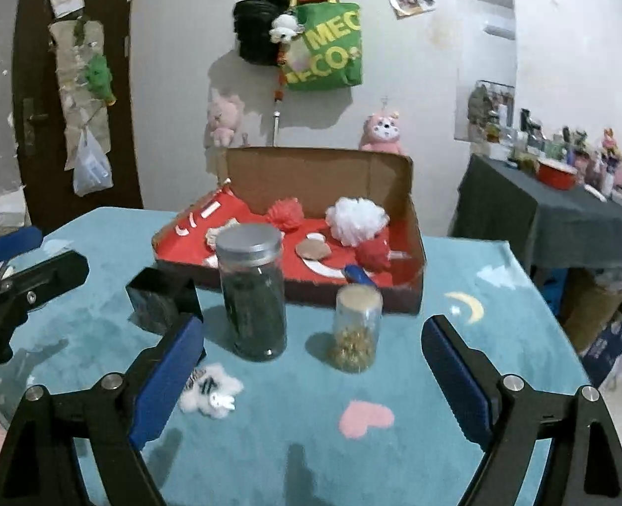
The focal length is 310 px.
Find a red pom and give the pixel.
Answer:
[283, 214]

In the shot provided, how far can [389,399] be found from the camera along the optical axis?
248 millimetres

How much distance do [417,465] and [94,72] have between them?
172.3 centimetres

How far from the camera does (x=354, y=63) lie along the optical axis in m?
1.010

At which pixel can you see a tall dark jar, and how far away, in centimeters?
(252, 289), 24.9 centimeters

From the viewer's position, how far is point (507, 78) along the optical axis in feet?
3.320

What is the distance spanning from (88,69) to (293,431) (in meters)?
1.662

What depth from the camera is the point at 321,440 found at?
21.4cm

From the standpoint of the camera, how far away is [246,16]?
36.13 inches

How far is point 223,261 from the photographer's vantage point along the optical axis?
9.45 inches

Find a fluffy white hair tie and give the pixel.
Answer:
(210, 390)

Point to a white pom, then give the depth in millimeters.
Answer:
(356, 219), 476 millimeters

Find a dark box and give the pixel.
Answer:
(163, 300)

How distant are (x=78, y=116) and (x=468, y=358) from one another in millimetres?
1633

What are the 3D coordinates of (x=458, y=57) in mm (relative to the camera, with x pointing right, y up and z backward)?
(653, 846, -1033)

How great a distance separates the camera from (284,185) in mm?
576

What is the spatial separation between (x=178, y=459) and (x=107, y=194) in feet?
5.437

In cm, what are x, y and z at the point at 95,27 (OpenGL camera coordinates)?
(-110.3, 111.4, -93.5)

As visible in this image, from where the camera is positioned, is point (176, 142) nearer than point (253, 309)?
No

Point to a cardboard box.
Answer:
(412, 226)

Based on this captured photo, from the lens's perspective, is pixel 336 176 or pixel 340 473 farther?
pixel 336 176

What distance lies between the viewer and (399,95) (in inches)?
46.50

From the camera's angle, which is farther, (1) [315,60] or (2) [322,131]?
(2) [322,131]
